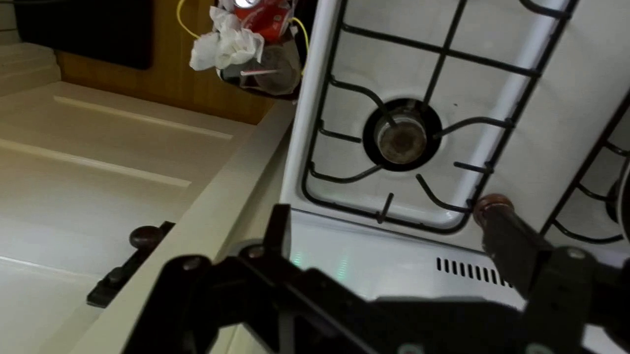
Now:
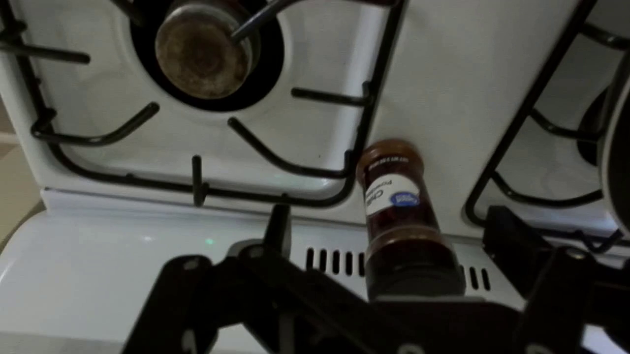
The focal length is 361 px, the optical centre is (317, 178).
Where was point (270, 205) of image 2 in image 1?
[412, 230]
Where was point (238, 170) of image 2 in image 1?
[397, 206]
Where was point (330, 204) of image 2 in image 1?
[448, 232]
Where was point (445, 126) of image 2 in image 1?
[528, 189]
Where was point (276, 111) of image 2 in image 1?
[428, 173]
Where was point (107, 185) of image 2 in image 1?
[321, 208]
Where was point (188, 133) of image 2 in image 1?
[374, 181]
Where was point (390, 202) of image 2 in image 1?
hidden
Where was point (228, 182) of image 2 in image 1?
[389, 213]
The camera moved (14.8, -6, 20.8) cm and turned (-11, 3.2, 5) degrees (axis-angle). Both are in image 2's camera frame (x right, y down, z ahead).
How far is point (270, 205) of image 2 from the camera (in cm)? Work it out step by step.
Match in image 1: (412, 230)
Lens distortion: small
Corrected for the turn = (412, 230) rotated by (11, -3.2, -5) degrees = (391, 153)
Parallax in x = 391 − 270 = 121 px
Pixels from centre = 391 − 317 = 74 px
Depth = (focal length × move right − pixels from centre × move ahead) ÷ parallax = (361 × 14.8 − 74 × 20.8) ÷ 121 = (5342.8 − 1539.2) ÷ 121 = 3803.6 ÷ 121 = 31.4 cm
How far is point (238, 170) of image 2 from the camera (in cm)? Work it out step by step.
Match in image 1: (397, 206)
Lens distortion: small
Corrected for the turn = (397, 206) rotated by (11, -3.2, -5) degrees = (376, 130)
Parallax in x = 376 − 238 = 138 px
Pixels from centre = 376 − 317 = 59 px
Depth = (focal length × move right − pixels from centre × move ahead) ÷ parallax = (361 × 14.8 − 59 × 20.8) ÷ 138 = (5342.8 − 1227.2) ÷ 138 = 4115.6 ÷ 138 = 29.8 cm
